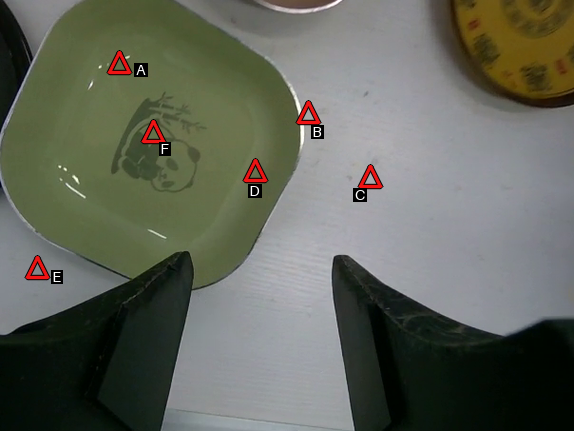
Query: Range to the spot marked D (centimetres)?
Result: About 23.7 cm.
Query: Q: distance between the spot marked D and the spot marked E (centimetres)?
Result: roughly 15.2 cm
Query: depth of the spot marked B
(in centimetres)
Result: Approximately 24.1 cm.
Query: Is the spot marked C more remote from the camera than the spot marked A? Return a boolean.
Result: true
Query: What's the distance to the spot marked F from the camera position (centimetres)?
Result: About 22.7 cm.
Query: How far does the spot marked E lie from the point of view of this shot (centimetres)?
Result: The camera is 23.0 cm from the spot marked E.
